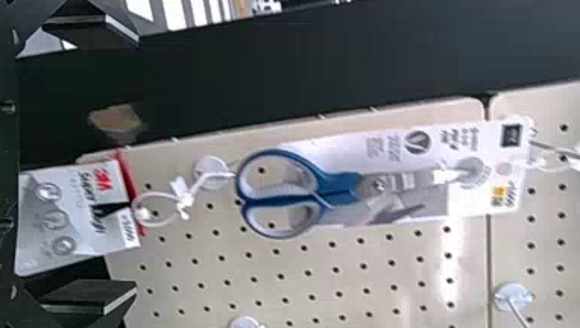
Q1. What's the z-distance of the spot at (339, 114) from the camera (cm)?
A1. 32.1 centimetres

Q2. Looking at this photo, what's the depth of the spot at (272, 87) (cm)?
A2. 34.2 centimetres

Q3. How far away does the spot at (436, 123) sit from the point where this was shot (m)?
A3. 0.302 metres

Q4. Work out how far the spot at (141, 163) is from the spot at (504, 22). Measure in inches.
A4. 15.1 inches

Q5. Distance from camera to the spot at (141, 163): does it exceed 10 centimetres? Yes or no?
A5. yes

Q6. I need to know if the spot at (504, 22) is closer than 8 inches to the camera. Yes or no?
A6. no

